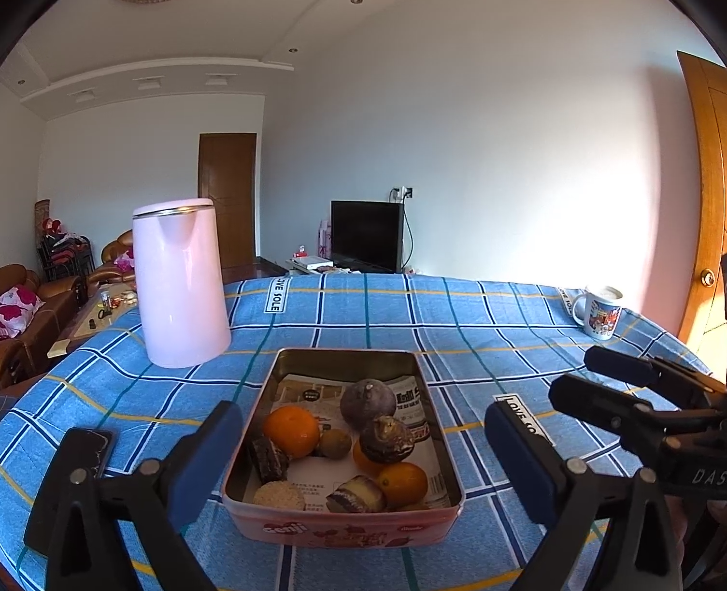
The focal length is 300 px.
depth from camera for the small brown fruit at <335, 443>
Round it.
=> Roughly 9 inches.
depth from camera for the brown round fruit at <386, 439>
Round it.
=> Roughly 7 inches.
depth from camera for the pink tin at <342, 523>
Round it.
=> Roughly 5 inches.
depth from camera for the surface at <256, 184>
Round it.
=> Roughly 161 inches.
